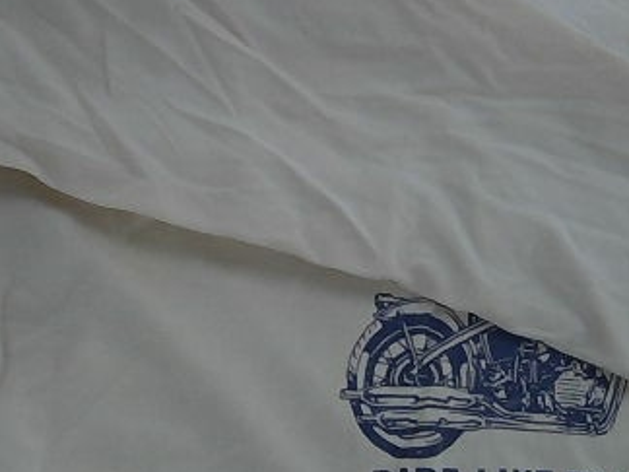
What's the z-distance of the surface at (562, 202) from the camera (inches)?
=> 13.5 in
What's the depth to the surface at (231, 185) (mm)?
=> 293 mm
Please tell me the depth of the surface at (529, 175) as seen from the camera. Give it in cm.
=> 33.9 cm
